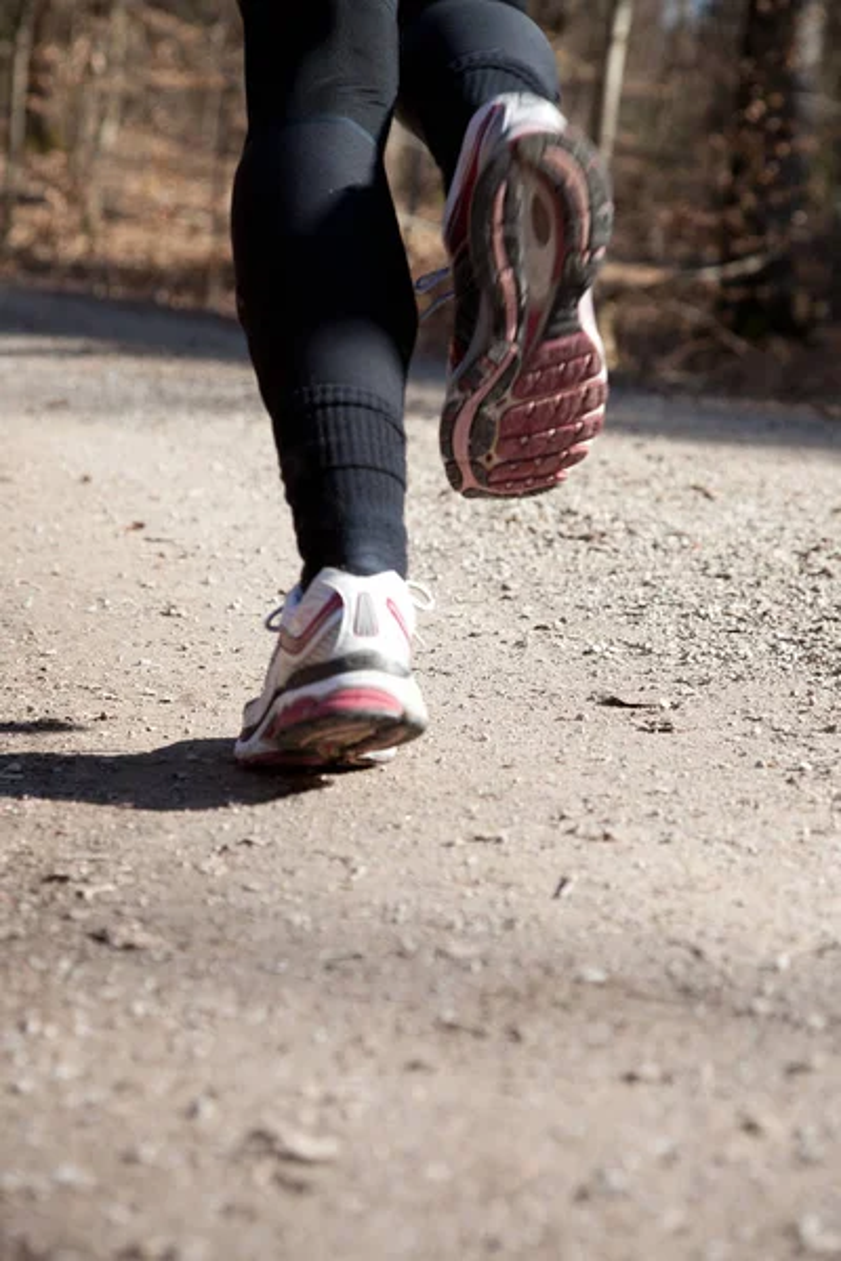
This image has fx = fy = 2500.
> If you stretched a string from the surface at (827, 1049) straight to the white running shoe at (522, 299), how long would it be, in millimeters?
542
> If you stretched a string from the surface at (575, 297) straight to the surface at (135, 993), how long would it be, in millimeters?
551
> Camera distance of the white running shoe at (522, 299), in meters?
1.608
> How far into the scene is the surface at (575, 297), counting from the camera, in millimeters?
1630
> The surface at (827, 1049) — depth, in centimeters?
131.8
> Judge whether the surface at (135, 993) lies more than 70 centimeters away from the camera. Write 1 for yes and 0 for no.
1
